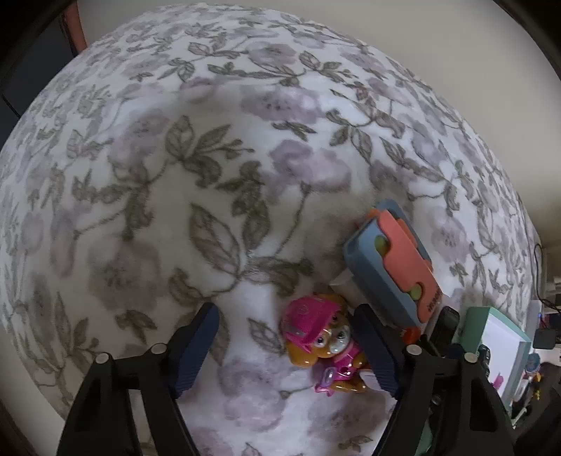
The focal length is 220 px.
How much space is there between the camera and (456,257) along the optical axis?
172mm

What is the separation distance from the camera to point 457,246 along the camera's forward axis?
0.573 feet

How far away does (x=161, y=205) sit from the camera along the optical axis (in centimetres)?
13.5

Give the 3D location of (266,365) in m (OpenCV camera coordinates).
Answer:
(-0.012, 0.079, 0.129)

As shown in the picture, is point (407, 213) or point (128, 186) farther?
point (407, 213)

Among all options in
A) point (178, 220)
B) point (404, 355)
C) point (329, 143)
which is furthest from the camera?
point (329, 143)

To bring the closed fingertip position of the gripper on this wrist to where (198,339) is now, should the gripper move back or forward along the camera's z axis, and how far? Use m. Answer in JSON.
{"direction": "back", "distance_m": 0.049}

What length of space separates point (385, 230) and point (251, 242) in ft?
0.276

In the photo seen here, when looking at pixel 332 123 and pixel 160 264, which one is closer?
pixel 160 264

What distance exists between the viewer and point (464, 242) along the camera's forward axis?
7.00 inches

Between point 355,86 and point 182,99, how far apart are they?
187mm

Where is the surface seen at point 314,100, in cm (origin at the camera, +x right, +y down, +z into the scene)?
(2.9, -13.8, 16.8)

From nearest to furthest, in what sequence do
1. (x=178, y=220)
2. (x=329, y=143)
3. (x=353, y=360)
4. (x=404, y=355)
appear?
1. (x=404, y=355)
2. (x=353, y=360)
3. (x=178, y=220)
4. (x=329, y=143)

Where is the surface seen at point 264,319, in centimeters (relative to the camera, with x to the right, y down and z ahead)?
(-1.3, 4.7, 13.5)

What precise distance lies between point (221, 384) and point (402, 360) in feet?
0.376

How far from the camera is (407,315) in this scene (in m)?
0.105

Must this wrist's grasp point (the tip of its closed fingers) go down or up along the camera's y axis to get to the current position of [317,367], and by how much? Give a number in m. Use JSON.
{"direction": "down", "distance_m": 0.050}

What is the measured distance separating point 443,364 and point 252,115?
0.211 m

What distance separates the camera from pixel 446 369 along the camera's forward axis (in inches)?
2.27

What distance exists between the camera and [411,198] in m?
0.172

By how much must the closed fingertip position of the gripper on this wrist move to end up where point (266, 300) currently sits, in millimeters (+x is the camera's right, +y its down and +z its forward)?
(-11, 0, 6)

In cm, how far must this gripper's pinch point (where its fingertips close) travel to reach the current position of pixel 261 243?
4.2

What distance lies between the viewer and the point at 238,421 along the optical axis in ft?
0.382

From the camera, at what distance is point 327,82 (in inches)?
7.25

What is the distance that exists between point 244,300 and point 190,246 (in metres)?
0.051

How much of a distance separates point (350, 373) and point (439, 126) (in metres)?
0.319
